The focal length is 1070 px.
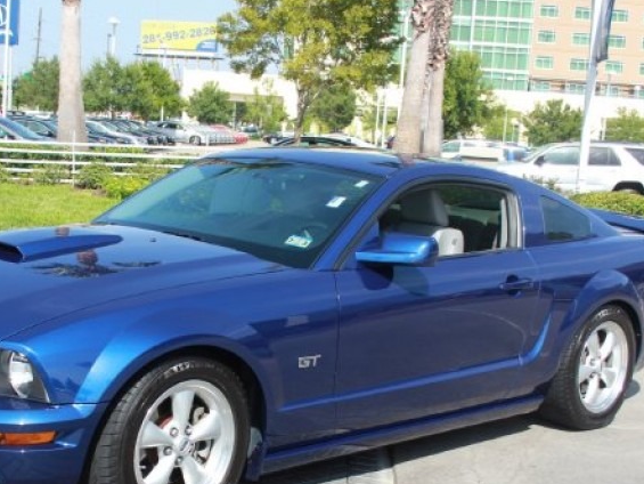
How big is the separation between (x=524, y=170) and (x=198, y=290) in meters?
20.9

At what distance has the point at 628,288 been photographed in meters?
6.40

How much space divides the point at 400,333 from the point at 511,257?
108 centimetres

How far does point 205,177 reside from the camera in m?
5.81

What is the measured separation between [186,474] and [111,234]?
1.41 metres

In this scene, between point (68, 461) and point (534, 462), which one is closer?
point (68, 461)

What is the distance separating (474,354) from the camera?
544 centimetres

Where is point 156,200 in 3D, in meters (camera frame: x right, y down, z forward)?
(-0.89, -0.22, 5.73)

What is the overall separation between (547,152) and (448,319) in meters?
21.6

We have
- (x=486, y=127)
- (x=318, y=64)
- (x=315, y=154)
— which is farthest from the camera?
(x=486, y=127)

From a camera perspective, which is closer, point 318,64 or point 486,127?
point 318,64

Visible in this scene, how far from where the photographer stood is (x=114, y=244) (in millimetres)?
4893

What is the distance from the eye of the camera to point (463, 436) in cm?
617

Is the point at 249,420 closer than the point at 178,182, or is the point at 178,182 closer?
the point at 249,420

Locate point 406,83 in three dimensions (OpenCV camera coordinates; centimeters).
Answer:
(177, -333, 2314)

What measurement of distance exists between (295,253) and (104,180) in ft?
46.7

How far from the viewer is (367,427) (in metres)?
4.95

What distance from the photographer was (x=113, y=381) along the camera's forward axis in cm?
390

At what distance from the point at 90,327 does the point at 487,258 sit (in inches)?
95.9

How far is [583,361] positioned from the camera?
629cm

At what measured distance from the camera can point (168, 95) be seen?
247 ft

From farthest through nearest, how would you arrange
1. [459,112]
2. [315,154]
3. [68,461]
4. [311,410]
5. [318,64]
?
[459,112] → [318,64] → [315,154] → [311,410] → [68,461]

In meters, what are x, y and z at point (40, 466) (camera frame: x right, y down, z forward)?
(-1.02, 0.81, 3.80)
